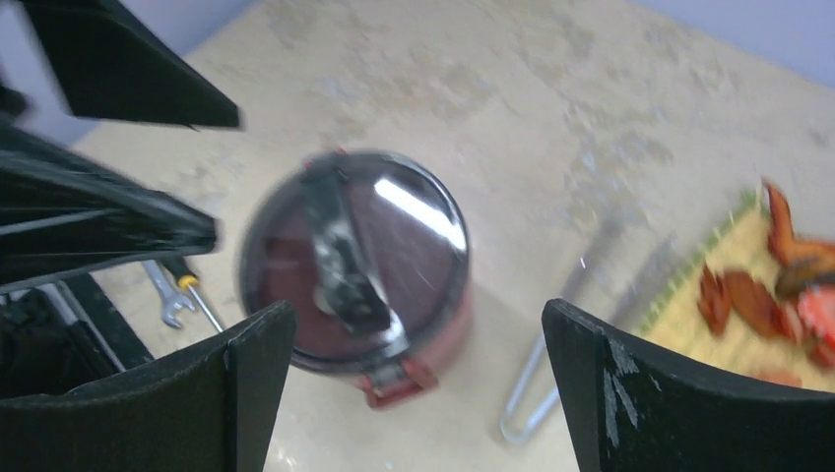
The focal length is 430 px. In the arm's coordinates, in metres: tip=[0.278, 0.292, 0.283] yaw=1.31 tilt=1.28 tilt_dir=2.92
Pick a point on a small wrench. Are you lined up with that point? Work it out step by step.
Small wrench: at (175, 299)
Going straight down, the gripper lands at: (459, 403)
Error right in the image ~ -0.296 m
Error up in the image ~ 0.105 m
Image right, in the arm's axes = (cos(yaw), sin(yaw)) = (cos(1.31), sin(1.31)) = (0.258, 0.966)
Image up, in the arm's axes = (-sin(yaw), cos(yaw)) = (-0.966, 0.258)
Move = error right * image right + error up * image up = -0.296 * (0.258, 0.966) + 0.105 * (-0.966, 0.258) = (-0.178, -0.259) m
Target = tip + move = (0.278, 0.292) + (-0.178, -0.259) = (0.100, 0.033) m
Length of the move = sqrt((-0.178)**2 + (-0.259)**2) = 0.314 m
Lined up (within 0.02 m)? 0.314 >= 0.02, so no
